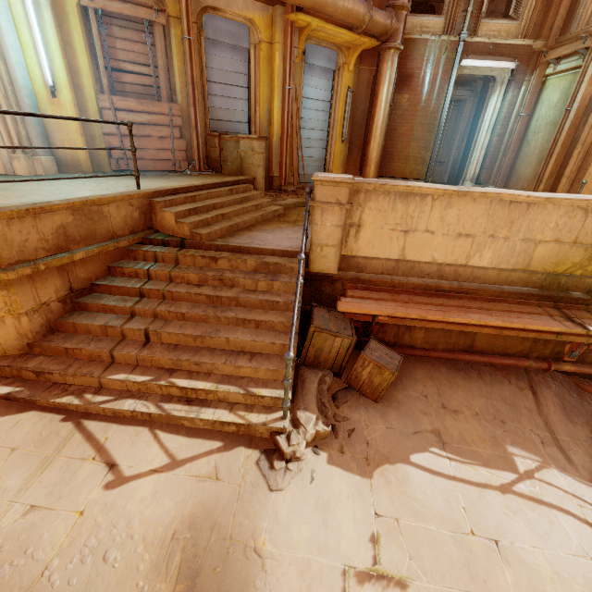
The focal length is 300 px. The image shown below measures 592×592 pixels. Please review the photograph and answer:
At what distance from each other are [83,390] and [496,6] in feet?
80.2

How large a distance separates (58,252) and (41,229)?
1.18 feet

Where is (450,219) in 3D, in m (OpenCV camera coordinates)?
(2.33, -1.15, 4.48)

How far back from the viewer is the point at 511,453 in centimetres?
416

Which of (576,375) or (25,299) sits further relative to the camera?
(576,375)

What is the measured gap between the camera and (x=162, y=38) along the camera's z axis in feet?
21.6

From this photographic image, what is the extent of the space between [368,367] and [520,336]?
264 centimetres

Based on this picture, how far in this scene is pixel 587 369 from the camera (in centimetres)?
518

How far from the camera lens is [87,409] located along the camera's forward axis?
3646 mm

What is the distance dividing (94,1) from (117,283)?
5649 mm

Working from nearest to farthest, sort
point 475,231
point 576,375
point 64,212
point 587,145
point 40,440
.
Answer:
point 40,440 < point 64,212 < point 475,231 < point 576,375 < point 587,145

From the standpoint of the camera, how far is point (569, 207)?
4266 mm

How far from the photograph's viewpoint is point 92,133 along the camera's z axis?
6.47 meters

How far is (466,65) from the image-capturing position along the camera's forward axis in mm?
9195

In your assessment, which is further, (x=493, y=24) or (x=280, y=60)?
(x=493, y=24)

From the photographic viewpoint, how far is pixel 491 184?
1074 cm

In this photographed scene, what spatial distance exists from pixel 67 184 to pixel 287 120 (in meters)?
5.90

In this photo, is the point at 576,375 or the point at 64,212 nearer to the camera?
the point at 64,212

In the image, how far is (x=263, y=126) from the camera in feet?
28.0

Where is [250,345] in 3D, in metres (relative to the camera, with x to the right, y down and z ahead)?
(-0.63, 0.69, 4.10)

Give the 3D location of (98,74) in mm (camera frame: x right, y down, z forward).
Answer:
(-4183, -4692, 6270)

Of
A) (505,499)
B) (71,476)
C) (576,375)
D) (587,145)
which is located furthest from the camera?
(587,145)

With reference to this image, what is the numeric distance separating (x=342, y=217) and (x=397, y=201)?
84cm
